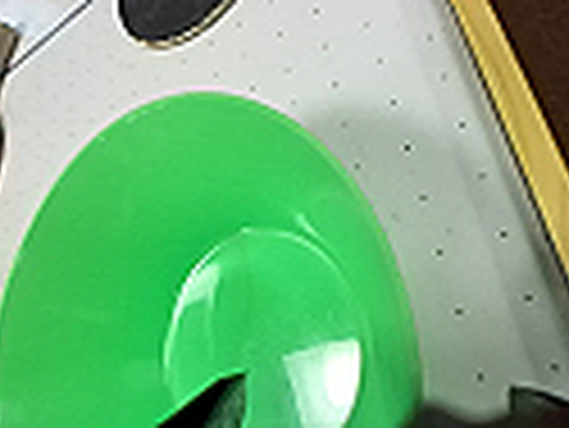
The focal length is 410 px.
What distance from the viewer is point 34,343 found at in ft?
0.652

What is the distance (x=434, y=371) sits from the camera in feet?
0.503

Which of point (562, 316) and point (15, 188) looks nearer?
point (562, 316)

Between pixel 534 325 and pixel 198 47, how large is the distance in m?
0.242

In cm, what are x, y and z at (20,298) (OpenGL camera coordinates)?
(-12.1, -3.9, -19.8)

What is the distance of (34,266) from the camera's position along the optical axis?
0.200 m

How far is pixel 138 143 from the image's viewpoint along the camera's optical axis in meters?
0.183

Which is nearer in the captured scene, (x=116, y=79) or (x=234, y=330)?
(x=234, y=330)

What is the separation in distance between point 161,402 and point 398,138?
0.576 ft

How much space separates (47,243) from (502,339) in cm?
20.0

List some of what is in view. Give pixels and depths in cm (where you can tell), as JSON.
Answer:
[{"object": "green bowl", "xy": [161, 252], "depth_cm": 21.8}, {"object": "black bowl", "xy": [166, 15]}]

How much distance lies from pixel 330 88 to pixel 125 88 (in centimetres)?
17.3

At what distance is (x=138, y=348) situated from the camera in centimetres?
22.0

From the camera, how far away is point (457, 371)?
149 mm

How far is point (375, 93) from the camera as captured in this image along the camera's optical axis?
191mm

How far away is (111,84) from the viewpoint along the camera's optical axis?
32.0cm

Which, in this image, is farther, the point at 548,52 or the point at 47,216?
the point at 548,52

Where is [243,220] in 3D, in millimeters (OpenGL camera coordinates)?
(-20, -3, -208)
